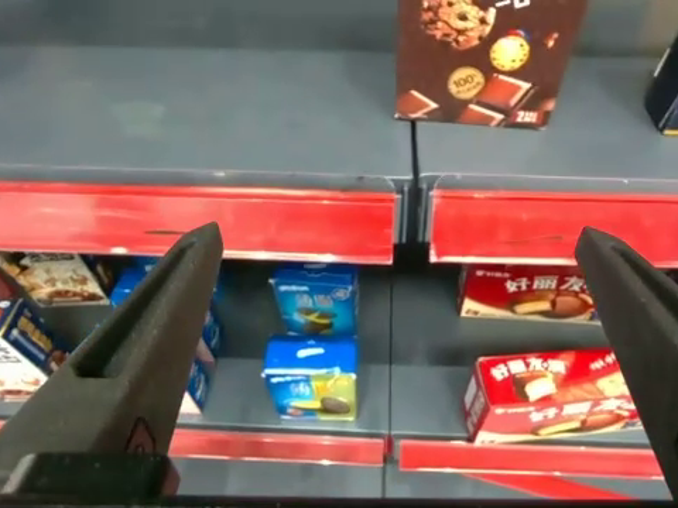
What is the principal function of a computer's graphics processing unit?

Its principal function is to perform the parallel calculations needed to render images and video.

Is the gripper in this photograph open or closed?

The gripper is open.

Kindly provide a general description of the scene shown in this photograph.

The photograph shows grey store-style shelves with red strips along their front edges, holding several packaged snack products. Two dark gripper fingers extend into the view from the left and right sides. Much of the shelf space is empty.

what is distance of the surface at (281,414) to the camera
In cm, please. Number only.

56.2

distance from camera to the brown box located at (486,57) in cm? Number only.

24.2

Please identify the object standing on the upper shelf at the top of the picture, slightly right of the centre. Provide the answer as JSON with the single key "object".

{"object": "brown box with pictures of a cookie and chocolate pieces"}

